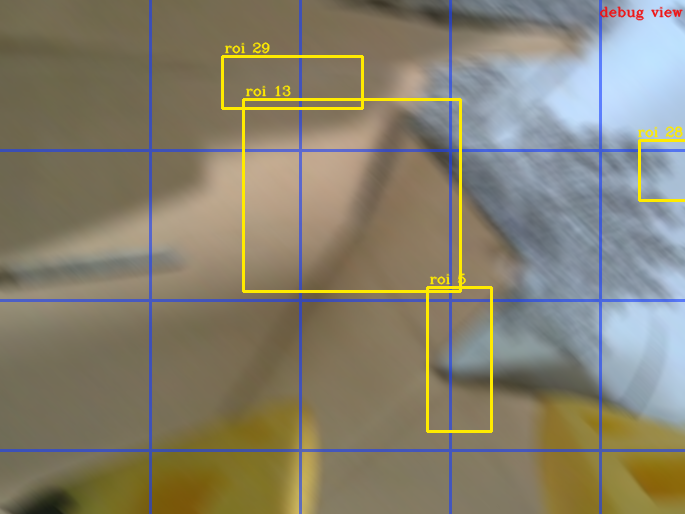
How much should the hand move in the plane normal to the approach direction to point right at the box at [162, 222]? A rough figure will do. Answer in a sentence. The move is 6 cm left and 1 cm up.
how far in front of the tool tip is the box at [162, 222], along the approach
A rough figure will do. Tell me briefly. 5 cm.
